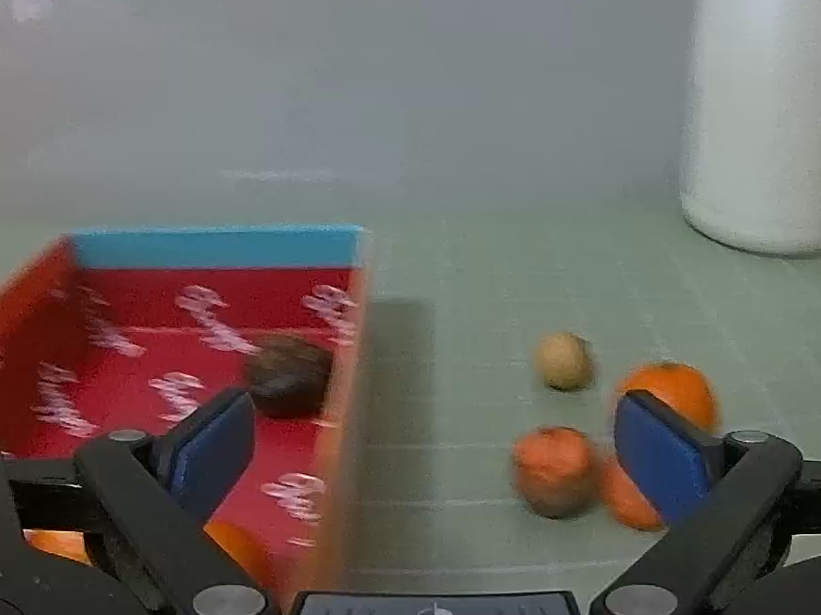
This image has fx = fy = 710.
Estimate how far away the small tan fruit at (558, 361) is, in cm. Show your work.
Physical span ~ 2.6 cm
Opposite edges: (533, 361), (592, 361)
Span in the image = 592 - 533 = 59 px
Distance from the camera = focal length * physical span / span in the image = 710 * 2.6 / 59 = 31.3 cm
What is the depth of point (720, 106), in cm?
43.0
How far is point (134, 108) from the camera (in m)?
0.554
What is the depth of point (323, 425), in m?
0.293
